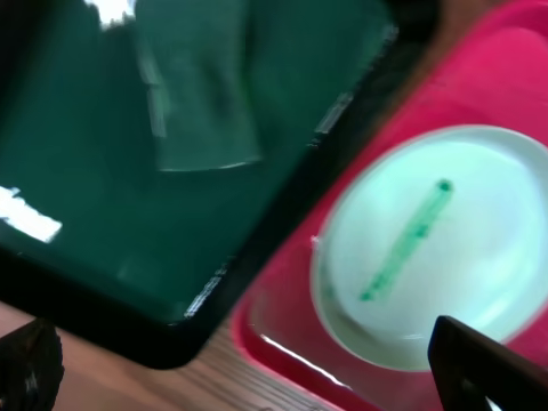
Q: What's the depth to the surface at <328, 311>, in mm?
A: Its depth is about 273mm.
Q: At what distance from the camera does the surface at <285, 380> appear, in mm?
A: The depth is 289mm.
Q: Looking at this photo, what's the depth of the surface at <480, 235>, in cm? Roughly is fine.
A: Roughly 28cm.
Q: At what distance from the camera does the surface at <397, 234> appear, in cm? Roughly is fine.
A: 27cm or so.
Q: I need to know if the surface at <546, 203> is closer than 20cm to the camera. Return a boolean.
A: False
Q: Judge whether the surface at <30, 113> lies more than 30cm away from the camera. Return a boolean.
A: False
